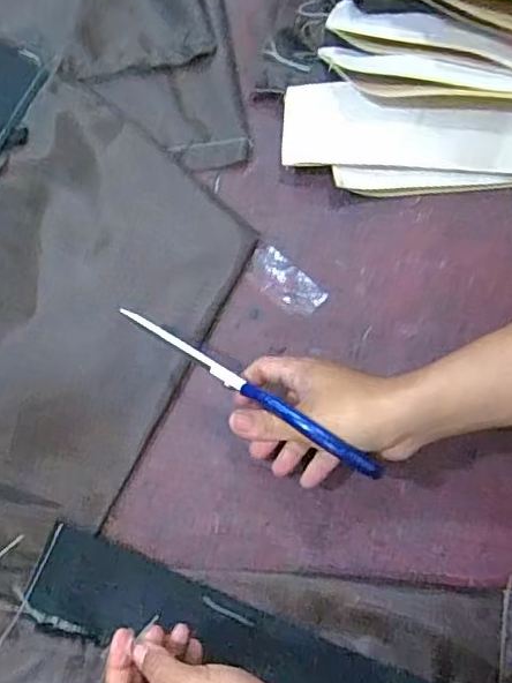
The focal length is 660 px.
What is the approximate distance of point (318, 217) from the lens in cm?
59.1

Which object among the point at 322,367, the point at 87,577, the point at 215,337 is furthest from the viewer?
the point at 215,337

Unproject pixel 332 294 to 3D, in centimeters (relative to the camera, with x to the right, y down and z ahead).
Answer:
(6.5, -4.0, 57.9)

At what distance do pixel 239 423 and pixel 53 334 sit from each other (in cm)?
21.3

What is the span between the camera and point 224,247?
1.908 ft

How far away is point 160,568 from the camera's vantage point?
0.517 m

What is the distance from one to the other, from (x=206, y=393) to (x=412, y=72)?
0.326 meters

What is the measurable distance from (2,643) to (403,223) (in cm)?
47.2

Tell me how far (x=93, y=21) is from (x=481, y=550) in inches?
22.76

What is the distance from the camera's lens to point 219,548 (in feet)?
1.720

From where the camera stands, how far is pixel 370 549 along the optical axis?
52.7cm

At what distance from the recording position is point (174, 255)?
584 millimetres

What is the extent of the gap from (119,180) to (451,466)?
37.6 centimetres

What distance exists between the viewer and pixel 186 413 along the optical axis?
558 mm

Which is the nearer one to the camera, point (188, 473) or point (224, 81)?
point (188, 473)

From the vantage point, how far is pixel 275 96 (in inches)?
24.07

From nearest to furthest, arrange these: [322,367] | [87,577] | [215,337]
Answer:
[322,367] < [87,577] < [215,337]

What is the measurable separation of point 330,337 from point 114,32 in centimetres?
35.0

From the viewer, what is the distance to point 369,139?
584mm

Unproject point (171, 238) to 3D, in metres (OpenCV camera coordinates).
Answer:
(-0.077, -0.091, 0.586)

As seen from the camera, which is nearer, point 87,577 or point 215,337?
point 87,577

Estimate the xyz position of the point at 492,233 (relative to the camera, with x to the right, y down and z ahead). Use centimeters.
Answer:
(20.5, -9.3, 59.0)
